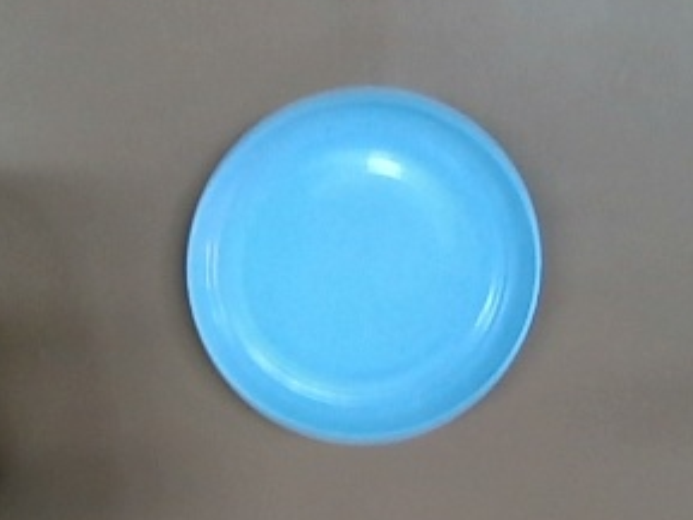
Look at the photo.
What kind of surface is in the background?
A plain greyish-brown surface
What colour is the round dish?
Light blue
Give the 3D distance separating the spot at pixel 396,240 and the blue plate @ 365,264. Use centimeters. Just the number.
2
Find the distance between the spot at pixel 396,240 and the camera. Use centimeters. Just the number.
54
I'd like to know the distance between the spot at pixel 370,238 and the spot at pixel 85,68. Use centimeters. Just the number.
19
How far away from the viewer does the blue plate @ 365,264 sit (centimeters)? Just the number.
54
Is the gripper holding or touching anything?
No, nothing in view is being held or touched by a gripper.
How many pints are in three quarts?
Six pints
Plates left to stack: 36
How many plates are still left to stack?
There are 36 plates left to stack.
